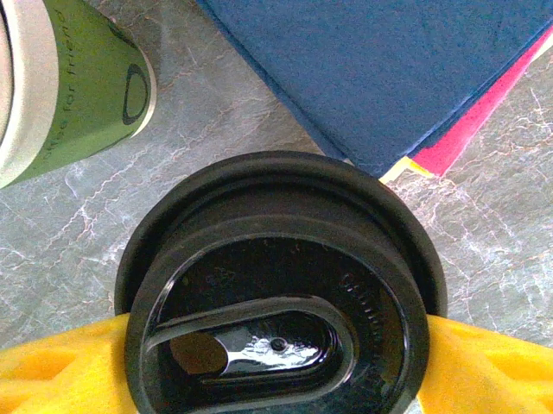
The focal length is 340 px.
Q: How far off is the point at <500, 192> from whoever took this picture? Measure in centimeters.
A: 18.8 cm
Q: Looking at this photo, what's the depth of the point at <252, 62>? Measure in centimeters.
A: 11.8 cm
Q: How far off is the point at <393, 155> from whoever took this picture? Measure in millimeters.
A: 116 mm
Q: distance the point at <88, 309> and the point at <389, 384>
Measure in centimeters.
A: 20.6 cm
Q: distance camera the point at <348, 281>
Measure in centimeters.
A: 7.8 cm
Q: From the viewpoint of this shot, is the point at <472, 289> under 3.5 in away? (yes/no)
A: No
